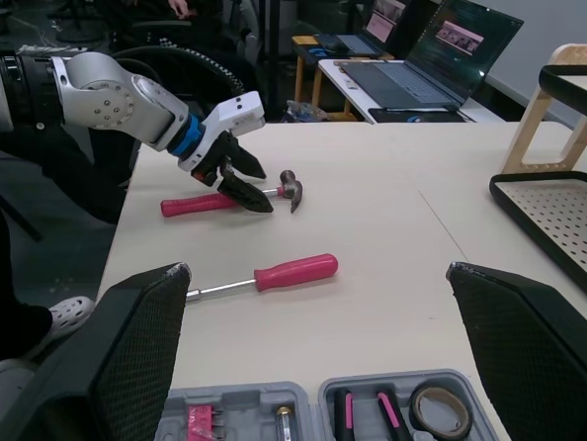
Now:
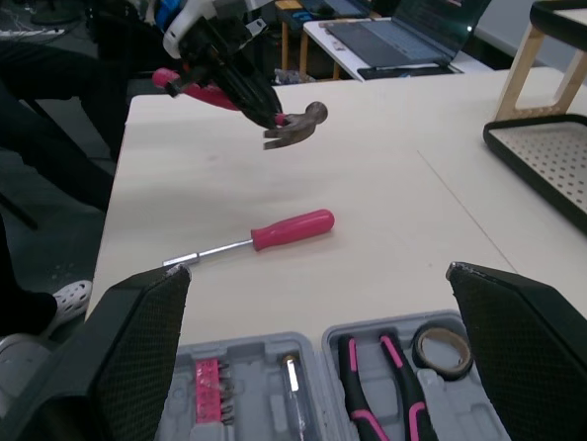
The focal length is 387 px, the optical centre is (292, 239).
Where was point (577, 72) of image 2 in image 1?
[584, 132]
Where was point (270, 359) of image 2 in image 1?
[264, 409]
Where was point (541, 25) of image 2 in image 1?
[548, 88]
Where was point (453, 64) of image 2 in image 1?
[462, 110]
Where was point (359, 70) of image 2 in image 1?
[370, 110]
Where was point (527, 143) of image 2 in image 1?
[532, 199]
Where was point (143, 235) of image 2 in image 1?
[147, 267]
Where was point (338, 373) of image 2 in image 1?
[333, 429]
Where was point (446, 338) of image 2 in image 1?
[444, 399]
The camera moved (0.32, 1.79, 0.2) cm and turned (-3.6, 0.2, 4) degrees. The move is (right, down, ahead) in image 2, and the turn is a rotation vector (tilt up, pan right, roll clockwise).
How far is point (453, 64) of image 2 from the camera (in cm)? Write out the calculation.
Same point in image 1: (462, 110)
Lens distortion: small
With the camera's turn undone = (462, 110) rotated by (3.6, -0.2, -4) degrees = (454, 71)
Shift in y = 71 - 64 = 7 px, too small to triangulate
Depth ≈ 100.9 cm
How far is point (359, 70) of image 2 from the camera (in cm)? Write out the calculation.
Same point in image 1: (370, 110)
Lens distortion: small
With the camera's turn undone = (370, 110) rotated by (3.6, -0.2, -4) degrees = (360, 77)
Shift in y = 77 - 70 = 7 px, too small to triangulate
Depth ≈ 94.7 cm
